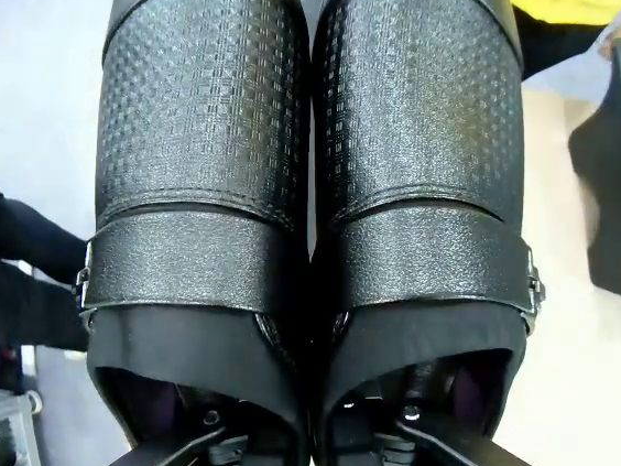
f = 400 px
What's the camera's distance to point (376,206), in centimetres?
10.0
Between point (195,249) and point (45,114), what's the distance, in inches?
62.5
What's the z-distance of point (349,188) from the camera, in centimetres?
10.6
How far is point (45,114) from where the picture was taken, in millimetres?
1247
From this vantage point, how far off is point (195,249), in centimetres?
9.1
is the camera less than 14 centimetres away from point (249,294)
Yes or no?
yes
